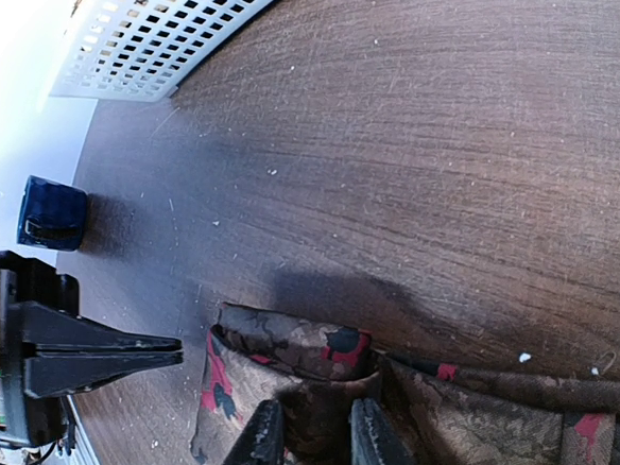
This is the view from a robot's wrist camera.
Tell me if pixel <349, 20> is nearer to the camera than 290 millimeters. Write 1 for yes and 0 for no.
1
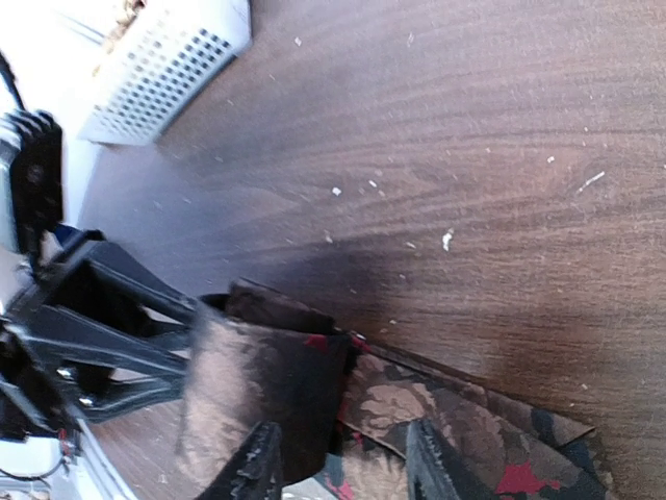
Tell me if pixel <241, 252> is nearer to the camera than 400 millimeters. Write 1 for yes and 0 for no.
1
